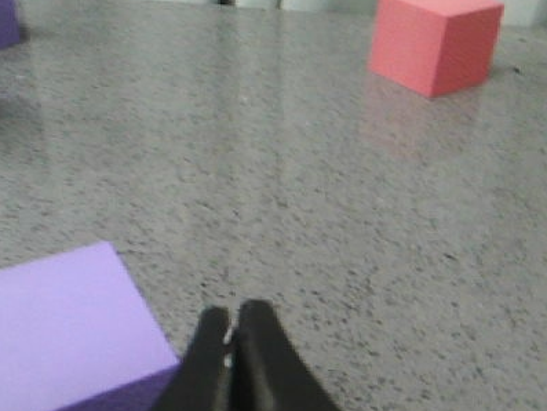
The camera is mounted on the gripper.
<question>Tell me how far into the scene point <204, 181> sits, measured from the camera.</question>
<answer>Point <204, 181> appears at a camera distance of 36.7 cm.</answer>
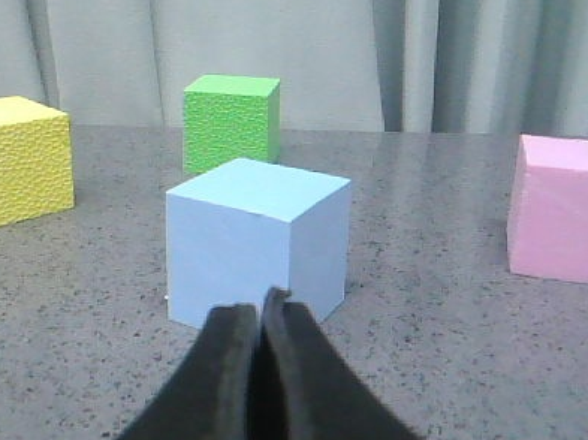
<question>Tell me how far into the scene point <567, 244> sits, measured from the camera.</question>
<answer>Point <567, 244> appears at a camera distance of 37.4 cm.</answer>
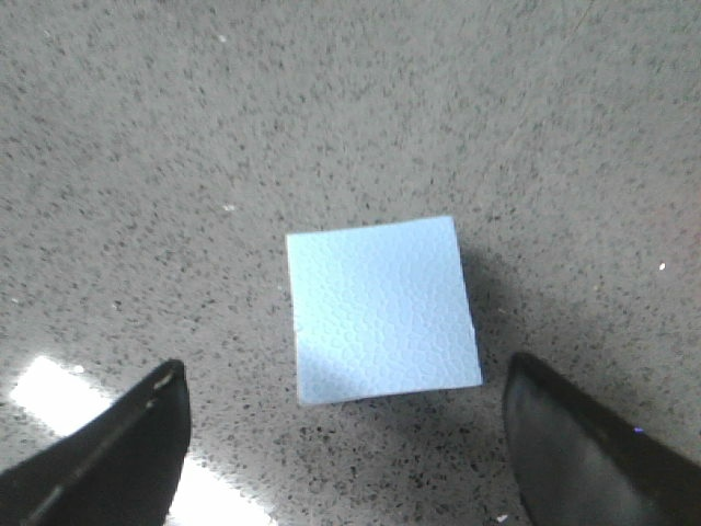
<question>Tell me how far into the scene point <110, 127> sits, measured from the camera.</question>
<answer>Point <110, 127> appears at a camera distance of 26.7 cm.</answer>
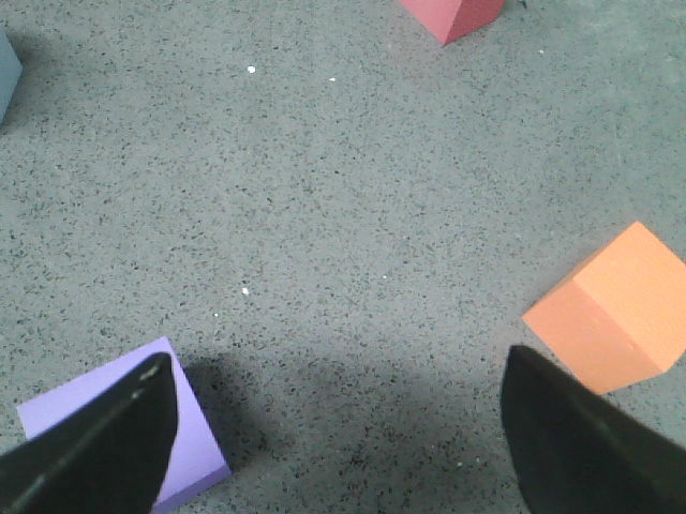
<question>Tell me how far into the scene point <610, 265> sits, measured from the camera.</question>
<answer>Point <610, 265> appears at a camera distance of 27.4 cm.</answer>
